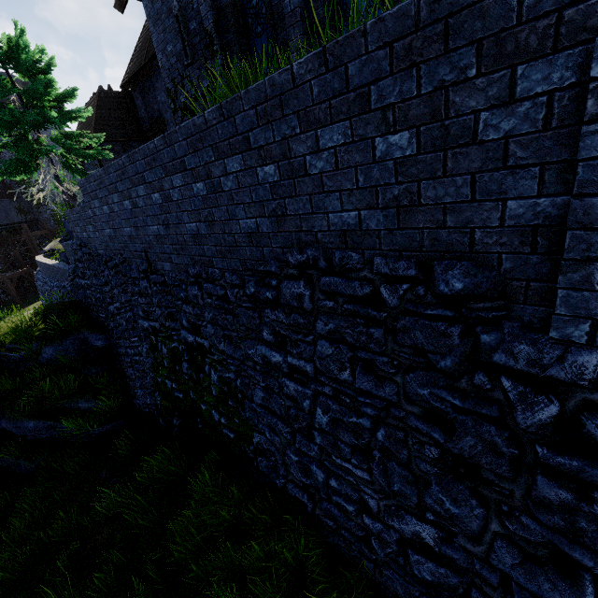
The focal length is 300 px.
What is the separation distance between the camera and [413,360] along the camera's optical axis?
2768mm

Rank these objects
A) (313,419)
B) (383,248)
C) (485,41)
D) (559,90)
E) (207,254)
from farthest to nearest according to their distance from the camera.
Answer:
(207,254) > (313,419) > (383,248) > (485,41) > (559,90)

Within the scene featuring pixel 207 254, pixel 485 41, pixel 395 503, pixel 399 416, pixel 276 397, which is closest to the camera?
pixel 485 41

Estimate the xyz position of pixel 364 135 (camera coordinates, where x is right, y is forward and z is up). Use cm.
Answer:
(54, 247, 135)

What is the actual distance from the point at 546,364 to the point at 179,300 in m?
5.86

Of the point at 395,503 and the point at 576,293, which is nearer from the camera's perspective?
the point at 576,293

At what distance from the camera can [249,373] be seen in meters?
4.79

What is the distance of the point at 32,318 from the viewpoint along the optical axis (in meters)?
11.1

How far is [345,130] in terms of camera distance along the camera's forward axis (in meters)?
2.57

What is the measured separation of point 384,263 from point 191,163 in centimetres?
319

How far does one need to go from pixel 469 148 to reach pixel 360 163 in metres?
0.85

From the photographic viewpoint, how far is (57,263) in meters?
16.7

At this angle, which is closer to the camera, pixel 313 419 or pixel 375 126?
pixel 375 126

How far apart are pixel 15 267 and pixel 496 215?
45.2 m

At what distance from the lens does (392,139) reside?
2.34m

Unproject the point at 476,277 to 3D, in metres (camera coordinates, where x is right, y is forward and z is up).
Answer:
(1.35, 2.26, 0.17)

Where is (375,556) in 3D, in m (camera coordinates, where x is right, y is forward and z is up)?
(0.92, 3.60, -3.10)

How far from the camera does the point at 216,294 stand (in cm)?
494

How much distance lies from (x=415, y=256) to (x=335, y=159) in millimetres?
1136

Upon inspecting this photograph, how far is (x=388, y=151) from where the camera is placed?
240cm

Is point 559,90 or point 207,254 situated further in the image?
point 207,254

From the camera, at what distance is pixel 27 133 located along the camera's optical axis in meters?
11.8

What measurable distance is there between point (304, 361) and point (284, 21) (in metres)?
8.05
